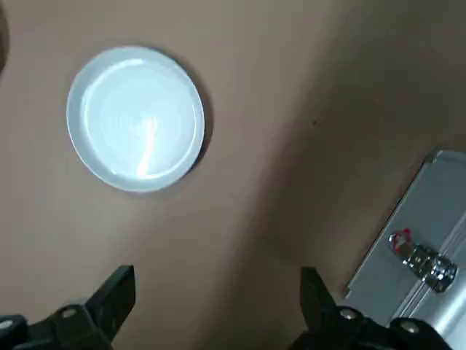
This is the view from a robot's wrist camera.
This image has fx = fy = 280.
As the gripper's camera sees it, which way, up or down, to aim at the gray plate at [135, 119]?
up
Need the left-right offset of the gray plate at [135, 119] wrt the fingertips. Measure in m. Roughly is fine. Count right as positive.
-0.13
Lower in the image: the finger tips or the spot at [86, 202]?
the finger tips
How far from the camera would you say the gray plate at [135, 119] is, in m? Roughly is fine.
0.38
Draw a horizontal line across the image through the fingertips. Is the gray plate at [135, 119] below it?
no
